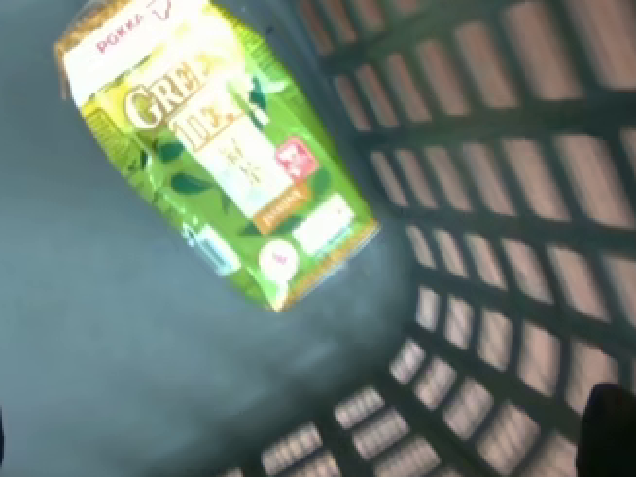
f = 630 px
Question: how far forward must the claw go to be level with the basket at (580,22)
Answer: 2.7 in

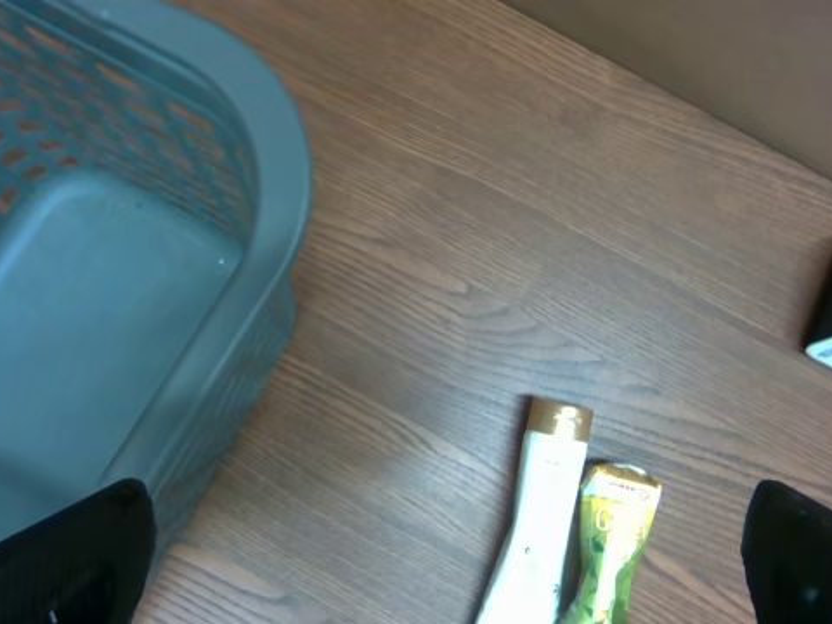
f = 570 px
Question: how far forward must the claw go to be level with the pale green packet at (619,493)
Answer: 9.7 in

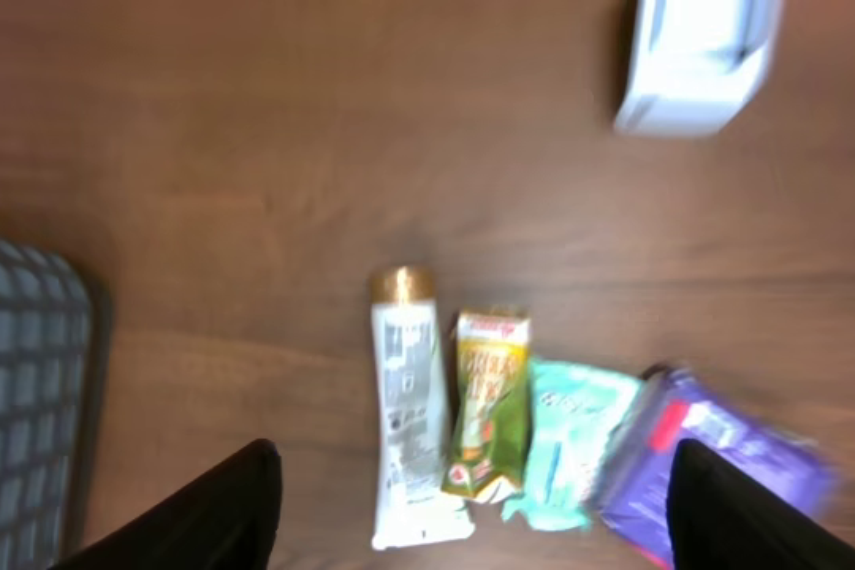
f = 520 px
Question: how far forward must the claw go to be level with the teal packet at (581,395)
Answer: 9.5 in

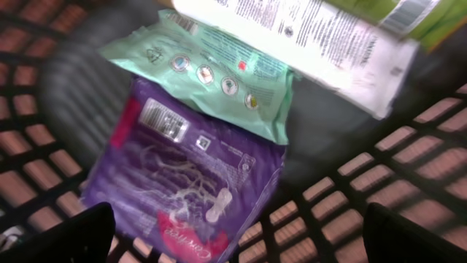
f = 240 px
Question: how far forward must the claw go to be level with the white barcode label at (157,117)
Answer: 3.3 in

